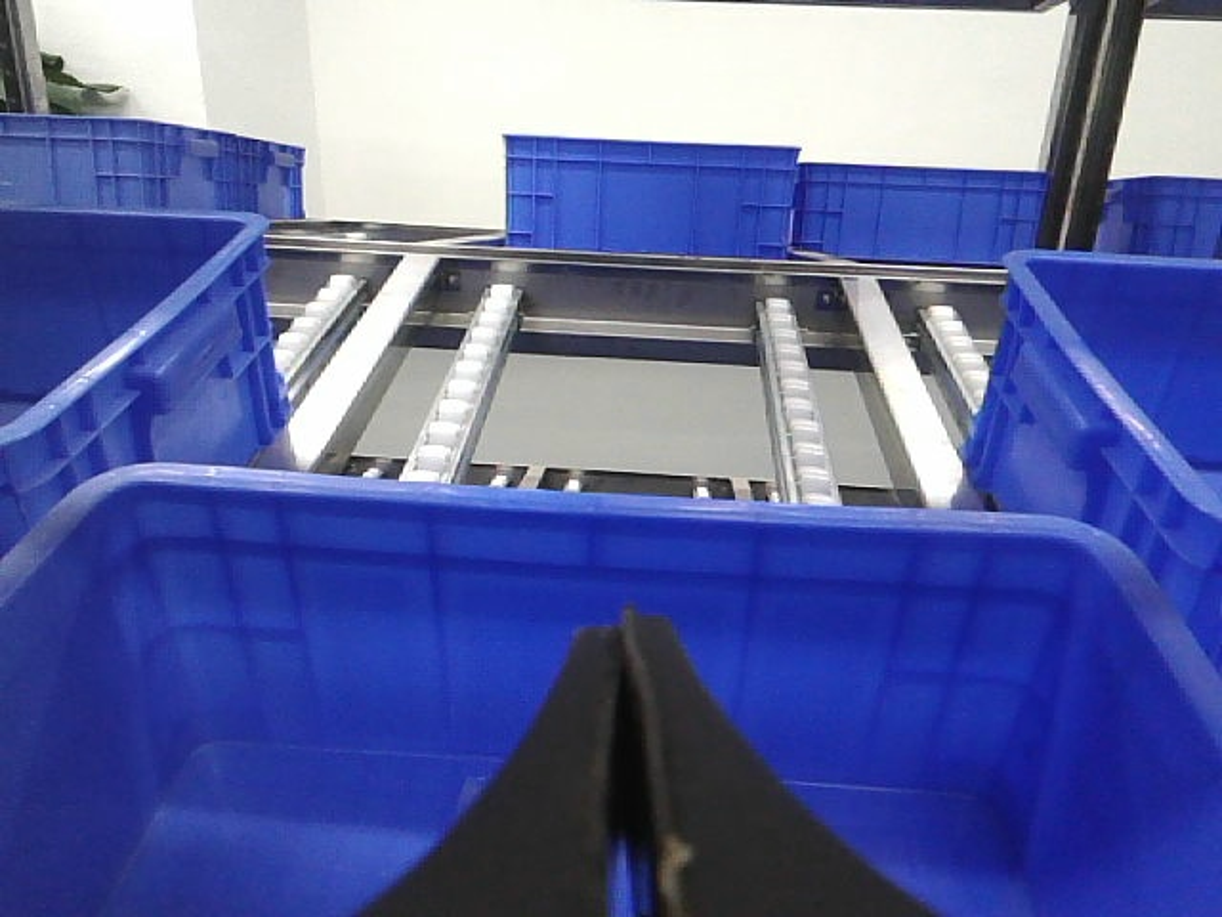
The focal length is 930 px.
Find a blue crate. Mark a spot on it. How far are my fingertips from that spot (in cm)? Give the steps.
Where the fingertips would meet: at (623, 693), depth ≈ 11.7 cm
Blue crate: at (592, 195), depth ≈ 132.1 cm
Ahead = object depth - fingertip depth = 132.1 - 11.7 = 120.4 cm
Right of the fingertips ≈ -3.6 cm
Down from the fingertips ≈ -37.6 cm
Straight-line distance = √(ahead² + right² + down²) = √(120.4² + (-3.6)² + (-37.6)²) = 126.2 cm
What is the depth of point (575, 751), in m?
0.084
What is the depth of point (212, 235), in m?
0.669
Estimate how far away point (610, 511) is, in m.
0.385
